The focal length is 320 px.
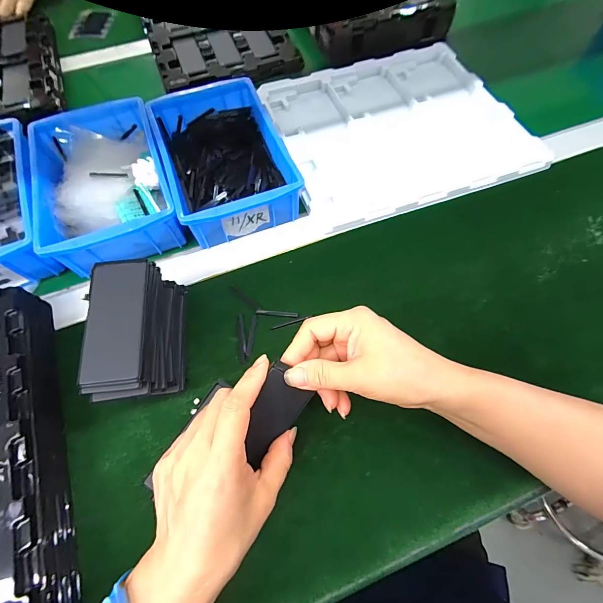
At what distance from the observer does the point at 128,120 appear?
40.3 centimetres

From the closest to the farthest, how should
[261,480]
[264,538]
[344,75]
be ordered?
[261,480] < [264,538] < [344,75]

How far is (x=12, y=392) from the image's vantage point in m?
0.262

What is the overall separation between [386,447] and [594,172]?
44.0 centimetres

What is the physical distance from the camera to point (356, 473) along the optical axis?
27.4 centimetres

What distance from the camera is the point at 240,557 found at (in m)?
0.200

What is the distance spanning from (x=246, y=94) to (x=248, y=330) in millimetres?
315

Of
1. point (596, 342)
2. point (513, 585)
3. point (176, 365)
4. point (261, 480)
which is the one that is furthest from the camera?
point (513, 585)

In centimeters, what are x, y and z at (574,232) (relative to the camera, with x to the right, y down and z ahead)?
(32.6, -8.3, 38.3)

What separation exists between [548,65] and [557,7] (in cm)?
8.9

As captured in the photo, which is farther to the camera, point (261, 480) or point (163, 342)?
point (163, 342)

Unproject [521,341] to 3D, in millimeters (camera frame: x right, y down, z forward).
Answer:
(219, 39, 319)

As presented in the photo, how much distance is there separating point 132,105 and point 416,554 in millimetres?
547

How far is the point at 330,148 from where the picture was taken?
0.427 metres

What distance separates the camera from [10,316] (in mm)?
290

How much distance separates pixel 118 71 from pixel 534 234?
3.542 feet

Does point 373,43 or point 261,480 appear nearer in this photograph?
point 261,480

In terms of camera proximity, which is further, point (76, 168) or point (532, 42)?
point (532, 42)

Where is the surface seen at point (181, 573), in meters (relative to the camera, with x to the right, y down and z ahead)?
(-0.070, 0.159, 0.188)

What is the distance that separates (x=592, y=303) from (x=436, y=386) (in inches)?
10.14

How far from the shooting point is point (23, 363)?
0.277 m

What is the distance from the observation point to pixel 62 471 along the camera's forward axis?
0.270 meters

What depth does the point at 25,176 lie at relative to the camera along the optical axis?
336 millimetres
